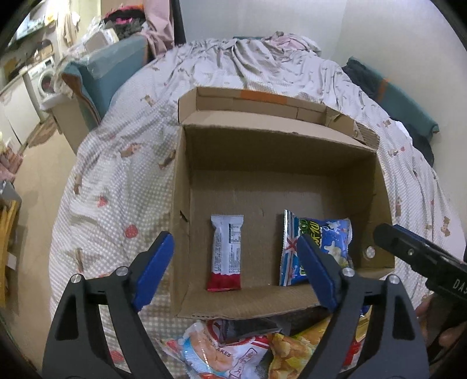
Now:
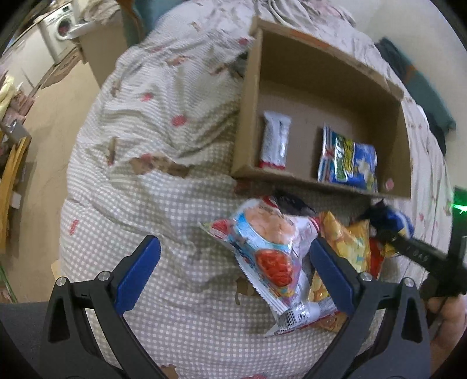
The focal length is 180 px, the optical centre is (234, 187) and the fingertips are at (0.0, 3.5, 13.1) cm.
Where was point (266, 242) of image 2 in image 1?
[207, 366]
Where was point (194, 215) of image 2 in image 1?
[151, 331]
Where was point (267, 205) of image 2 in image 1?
[209, 334]
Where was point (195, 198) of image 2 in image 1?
[152, 317]
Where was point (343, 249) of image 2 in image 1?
[294, 362]
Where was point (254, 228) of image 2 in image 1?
[197, 353]
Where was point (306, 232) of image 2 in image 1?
[249, 355]
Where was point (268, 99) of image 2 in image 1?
[215, 197]
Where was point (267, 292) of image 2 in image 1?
out of view
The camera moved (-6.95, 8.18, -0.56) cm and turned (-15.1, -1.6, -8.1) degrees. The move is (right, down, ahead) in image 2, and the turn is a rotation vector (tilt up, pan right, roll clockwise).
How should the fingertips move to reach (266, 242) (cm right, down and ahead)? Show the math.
Match in image 1: (207, 366)
Lens distortion: too large to triangulate
Estimated depth ≈ 14.3 cm
Right of the camera ≈ 2.7 cm
Down from the camera ≈ 4.6 cm
From the fingertips = (right, down, depth) − fingertips = (2.7, 4.6, 14.3) − (0.0, 3.5, 13.1) = (2.7, 1.1, 1.2) cm
Between the fingers? maybe
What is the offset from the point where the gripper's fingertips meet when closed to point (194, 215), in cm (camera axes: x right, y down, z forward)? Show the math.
Match in image 1: (151, 331)
Lens distortion: too large to triangulate
Estimated depth ≈ 19.0 cm
Right of the camera ≈ -4.3 cm
Down from the camera ≈ 3.1 cm
From the fingertips = (right, down, depth) − fingertips = (-4.3, 3.1, 19.0) − (0.0, 3.5, 13.1) = (-4.3, -0.4, 5.9) cm
Between the fingers? no
